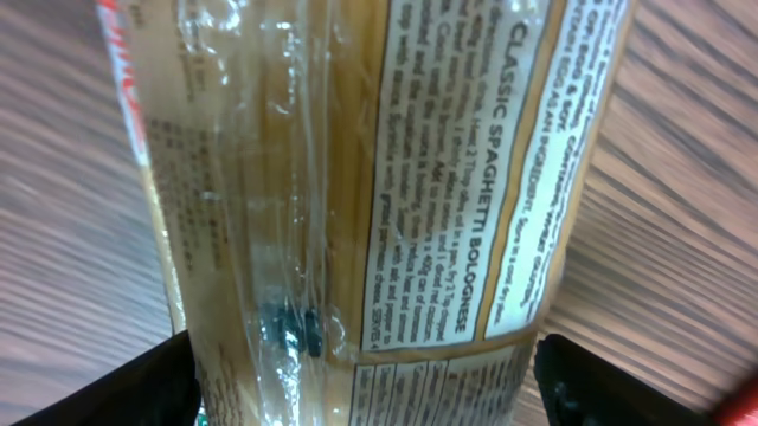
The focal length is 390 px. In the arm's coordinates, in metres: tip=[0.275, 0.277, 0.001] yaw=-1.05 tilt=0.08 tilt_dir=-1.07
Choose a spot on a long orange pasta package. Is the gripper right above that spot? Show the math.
Long orange pasta package: pixel (364, 130)
Spot straight below the gripper: (372, 330)
Gap right in the image ≈ -0.003 m
Gap up in the image ≈ 0.058 m
Image right, in the arm's axes = (cos(yaw), sin(yaw)) = (cos(-1.05), sin(-1.05)) = (0.498, -0.867)
Image up, in the arm's axes = (-sin(yaw), cos(yaw)) = (0.867, 0.498)
Move = gap right × image right + gap up × image up = -0.003 × (0.498, -0.867) + 0.058 × (0.867, 0.498) = (0.049, 0.031) m
Target = tip + move = (0.275, 0.277) + (0.049, 0.031) = (0.324, 0.308) m
Length of the move = √(0.049² + 0.031²) = 0.058 m
Lined up (within 0.02 m)? 0.058 ≥ 0.02, so no
